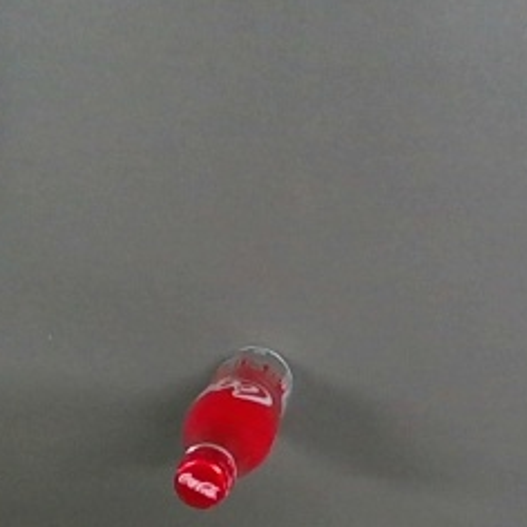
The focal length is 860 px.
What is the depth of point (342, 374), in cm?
61.0
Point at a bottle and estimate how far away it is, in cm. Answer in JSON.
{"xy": [235, 418], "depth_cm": 47.6}
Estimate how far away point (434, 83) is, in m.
0.572
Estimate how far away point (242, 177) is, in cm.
58.4
